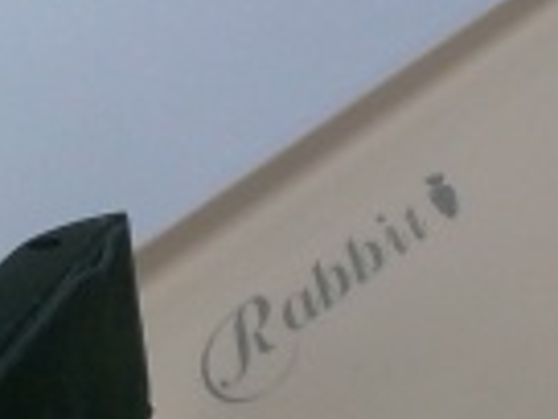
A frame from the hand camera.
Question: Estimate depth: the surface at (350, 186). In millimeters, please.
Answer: 300 millimeters

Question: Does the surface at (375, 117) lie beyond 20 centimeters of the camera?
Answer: Yes

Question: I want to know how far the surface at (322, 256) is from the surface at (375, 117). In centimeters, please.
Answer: 6.2 centimeters

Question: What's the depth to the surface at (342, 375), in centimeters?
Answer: 25.0 centimeters

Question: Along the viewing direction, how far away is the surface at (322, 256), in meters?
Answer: 0.282 meters

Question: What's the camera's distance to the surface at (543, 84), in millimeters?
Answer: 309 millimeters

